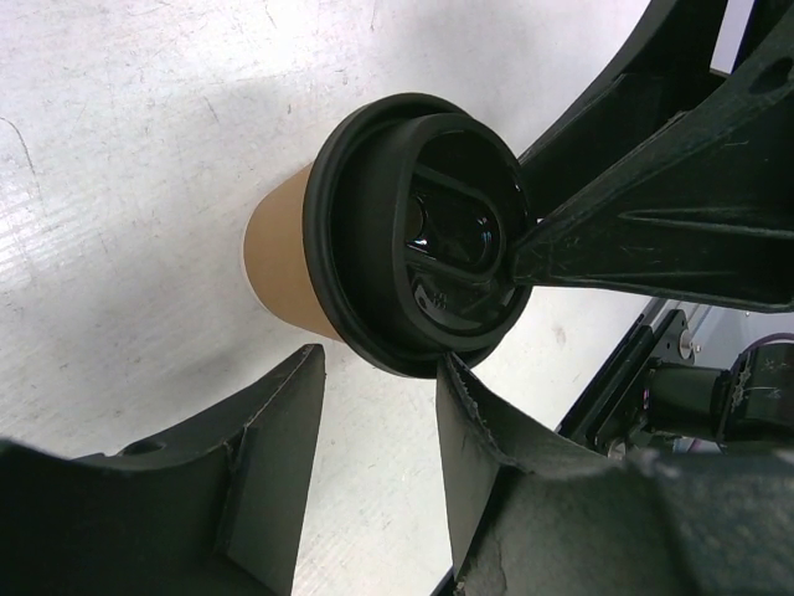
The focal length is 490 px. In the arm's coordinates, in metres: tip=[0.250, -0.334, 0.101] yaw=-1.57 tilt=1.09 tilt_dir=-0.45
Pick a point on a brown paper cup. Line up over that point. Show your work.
Brown paper cup: at (274, 257)
Going straight down, the gripper lands at: (378, 359)
Gap right in the picture: about -0.015 m
Gap up in the picture: about 0.034 m
Picture right, in the arm's axes = (cos(yaw), sin(yaw)) = (cos(-1.57), sin(-1.57)) = (0.001, -1.000)
Picture up, in the arm's axes = (-sin(yaw), cos(yaw)) = (1.000, 0.001)
Move = gap right * picture right + gap up * picture up = -0.015 * (0.001, -1.000) + 0.034 * (1.000, 0.001) = (0.034, 0.015) m
Target = tip + move = (0.250, -0.334) + (0.034, 0.015) = (0.284, -0.319) m
Distance to move = sqrt(0.034^2 + 0.015^2) = 0.037 m
Lined up to begin with (within 0.02 m)? 0.037 >= 0.02, so no
